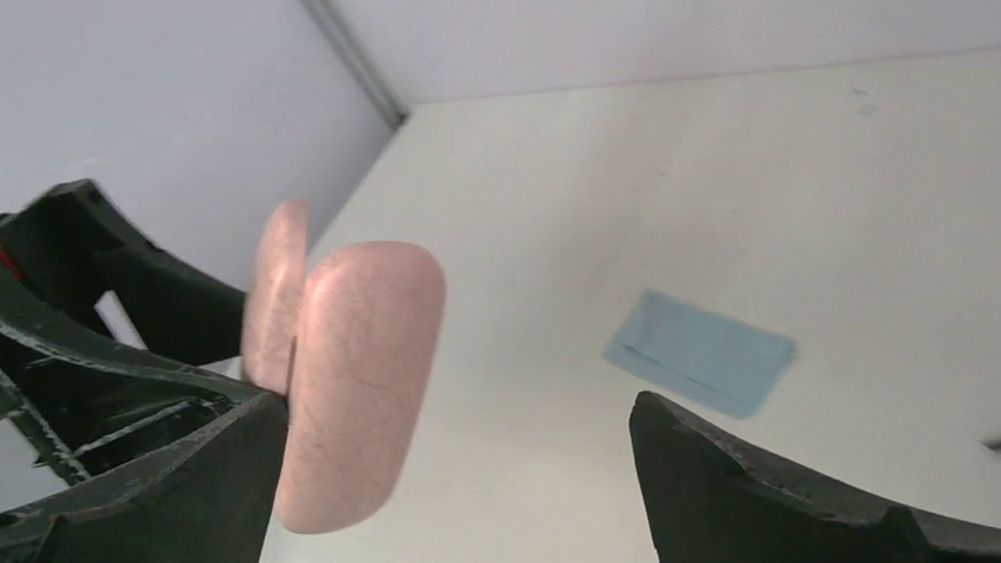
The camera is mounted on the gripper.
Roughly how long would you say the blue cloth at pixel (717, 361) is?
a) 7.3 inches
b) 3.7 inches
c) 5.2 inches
c
